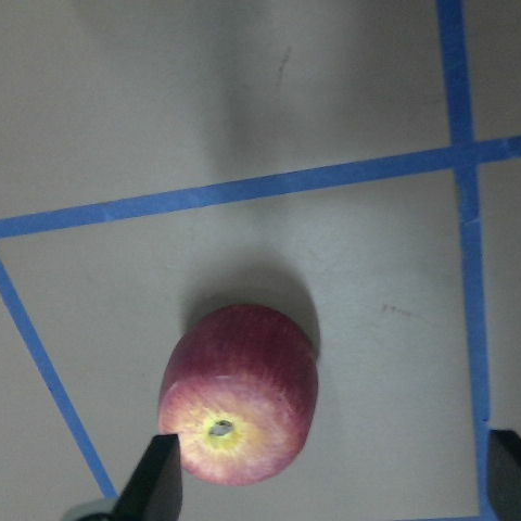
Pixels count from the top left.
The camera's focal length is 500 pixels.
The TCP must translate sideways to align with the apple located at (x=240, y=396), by 3.4 cm to the left.
